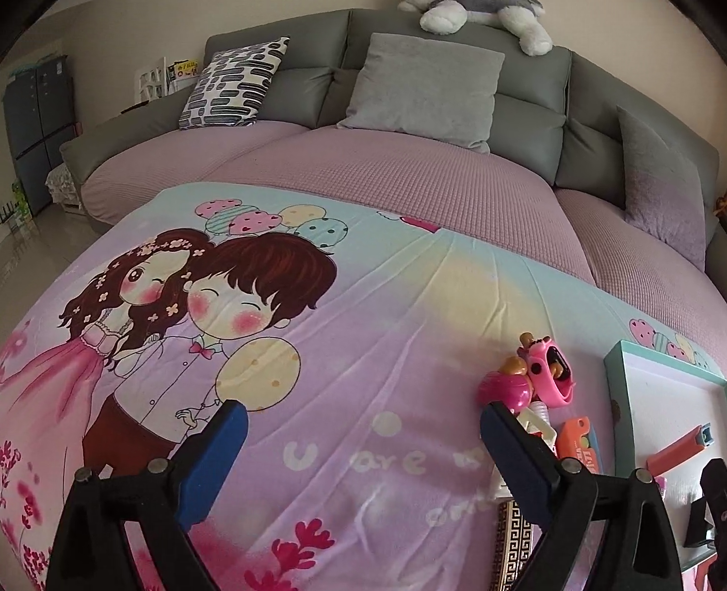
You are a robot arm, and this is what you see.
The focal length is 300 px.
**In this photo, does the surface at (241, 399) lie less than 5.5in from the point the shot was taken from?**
no

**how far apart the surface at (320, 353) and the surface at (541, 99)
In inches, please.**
Best guess: 39.7in.

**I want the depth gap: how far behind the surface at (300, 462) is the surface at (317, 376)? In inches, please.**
It's 1.7in deeper.

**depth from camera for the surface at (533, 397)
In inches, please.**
Its depth is about 7.0in.

